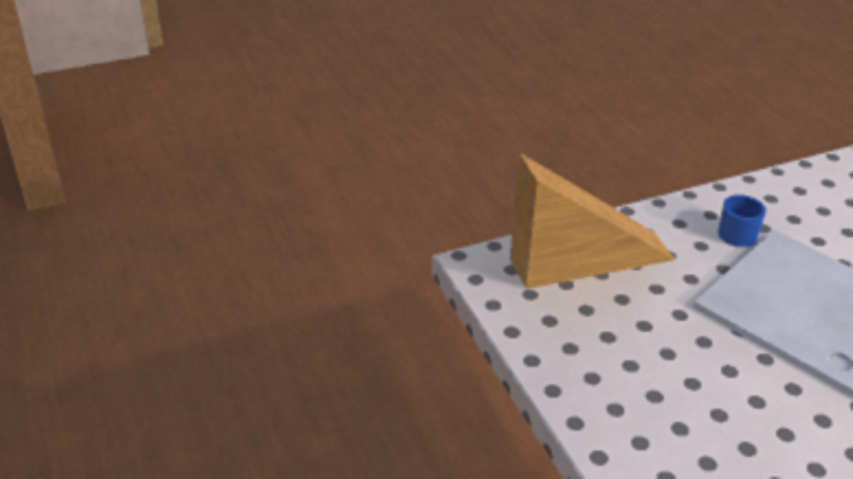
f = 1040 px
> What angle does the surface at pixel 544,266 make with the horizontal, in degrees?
90°
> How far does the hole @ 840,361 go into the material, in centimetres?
0.5 cm
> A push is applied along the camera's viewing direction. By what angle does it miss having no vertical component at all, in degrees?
39°
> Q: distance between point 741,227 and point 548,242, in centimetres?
20.9 cm
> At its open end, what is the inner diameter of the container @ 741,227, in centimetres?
3.4 cm
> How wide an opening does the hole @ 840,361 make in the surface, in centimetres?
2.3 cm
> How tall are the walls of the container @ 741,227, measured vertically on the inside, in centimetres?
3.2 cm
